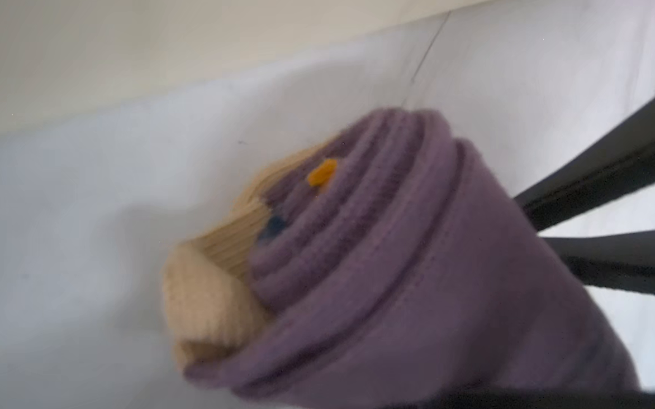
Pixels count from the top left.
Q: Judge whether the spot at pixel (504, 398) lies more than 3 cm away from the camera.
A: yes
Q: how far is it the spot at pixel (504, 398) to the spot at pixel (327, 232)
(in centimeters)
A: 4.3 cm
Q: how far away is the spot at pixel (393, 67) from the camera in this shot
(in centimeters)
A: 12.0 cm
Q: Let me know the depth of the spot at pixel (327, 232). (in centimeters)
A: 6.9 cm
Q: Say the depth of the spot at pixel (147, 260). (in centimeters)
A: 9.1 cm
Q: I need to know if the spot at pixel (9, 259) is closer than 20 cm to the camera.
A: yes
